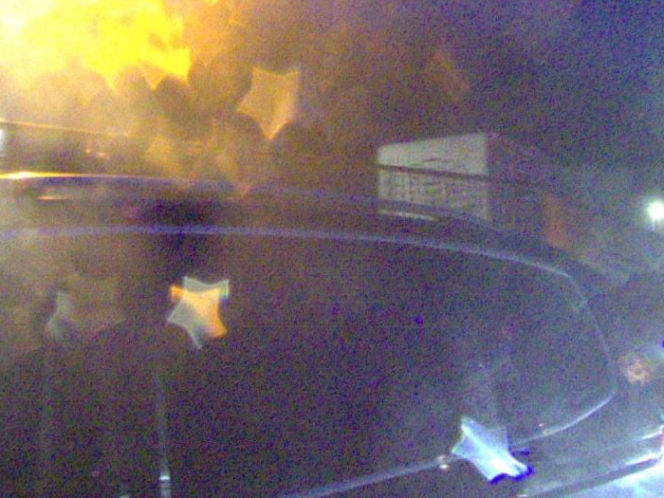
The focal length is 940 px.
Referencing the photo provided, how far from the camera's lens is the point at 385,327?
2473 millimetres

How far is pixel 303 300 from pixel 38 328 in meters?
0.54

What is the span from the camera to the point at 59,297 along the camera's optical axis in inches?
65.6

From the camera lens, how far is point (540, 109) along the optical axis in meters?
75.2

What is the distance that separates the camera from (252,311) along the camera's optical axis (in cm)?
195

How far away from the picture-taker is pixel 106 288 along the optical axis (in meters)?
1.70

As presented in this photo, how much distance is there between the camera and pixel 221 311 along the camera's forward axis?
1.81 m

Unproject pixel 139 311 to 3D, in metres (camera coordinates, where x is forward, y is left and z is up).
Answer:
(1.69, 0.35, -0.11)

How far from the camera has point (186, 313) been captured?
1816 mm

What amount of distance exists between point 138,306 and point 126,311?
28 mm

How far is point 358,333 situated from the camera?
233 centimetres

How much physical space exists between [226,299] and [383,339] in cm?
74

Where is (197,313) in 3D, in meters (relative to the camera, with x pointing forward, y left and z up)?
(1.80, 0.26, -0.12)

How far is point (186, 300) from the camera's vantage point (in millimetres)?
1747

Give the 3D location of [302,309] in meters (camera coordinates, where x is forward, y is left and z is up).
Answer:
(2.00, 0.07, -0.13)

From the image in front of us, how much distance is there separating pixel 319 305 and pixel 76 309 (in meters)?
0.50

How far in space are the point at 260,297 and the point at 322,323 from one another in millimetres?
222
